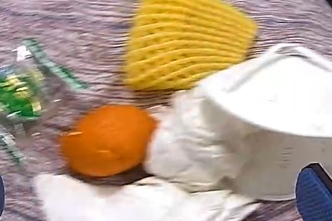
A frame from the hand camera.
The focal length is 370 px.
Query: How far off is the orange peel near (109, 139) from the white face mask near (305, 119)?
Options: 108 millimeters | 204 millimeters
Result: 108 millimeters
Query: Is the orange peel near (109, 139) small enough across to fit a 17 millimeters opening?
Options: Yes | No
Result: No
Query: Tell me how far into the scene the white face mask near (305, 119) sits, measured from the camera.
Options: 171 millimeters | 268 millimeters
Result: 171 millimeters
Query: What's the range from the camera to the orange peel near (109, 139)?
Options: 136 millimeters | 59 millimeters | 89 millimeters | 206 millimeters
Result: 206 millimeters
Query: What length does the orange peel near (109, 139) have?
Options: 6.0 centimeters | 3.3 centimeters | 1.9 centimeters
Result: 6.0 centimeters
